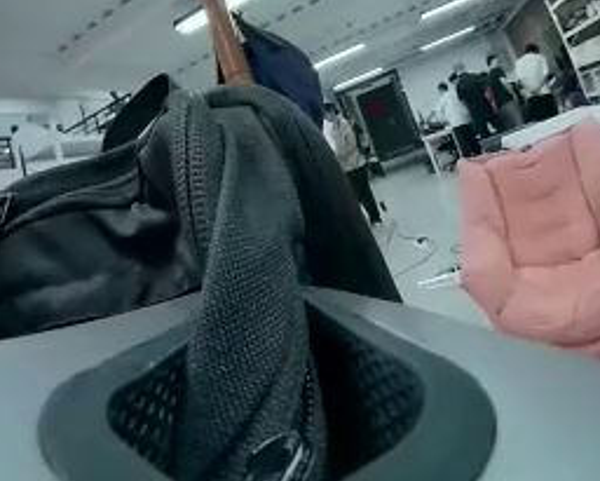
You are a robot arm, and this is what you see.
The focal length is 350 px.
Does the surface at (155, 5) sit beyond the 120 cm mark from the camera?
yep

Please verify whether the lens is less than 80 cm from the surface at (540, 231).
nope

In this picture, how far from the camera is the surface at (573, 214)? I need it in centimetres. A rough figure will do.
124 cm

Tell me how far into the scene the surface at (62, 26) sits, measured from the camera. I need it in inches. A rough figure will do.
94 in

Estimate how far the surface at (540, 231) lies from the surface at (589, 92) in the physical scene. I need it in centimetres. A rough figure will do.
411 cm

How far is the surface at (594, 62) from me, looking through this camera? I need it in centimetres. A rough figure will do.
328 cm

